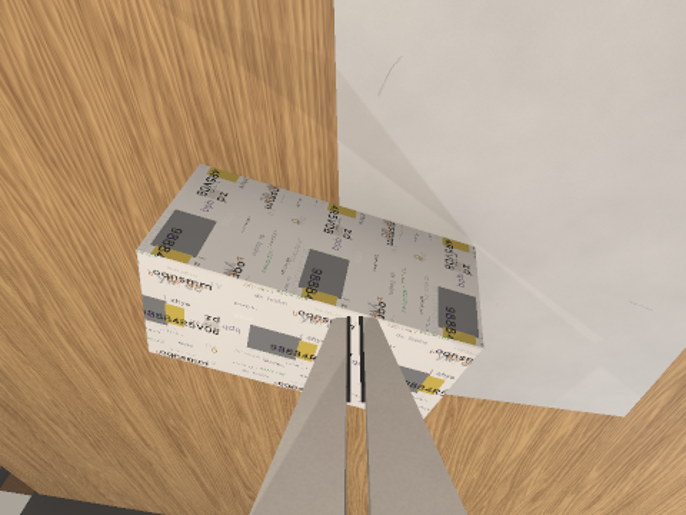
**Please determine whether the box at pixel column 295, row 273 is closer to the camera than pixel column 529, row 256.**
Yes

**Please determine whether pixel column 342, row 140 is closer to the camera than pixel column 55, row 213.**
Yes

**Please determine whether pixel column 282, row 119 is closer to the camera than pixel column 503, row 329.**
Yes

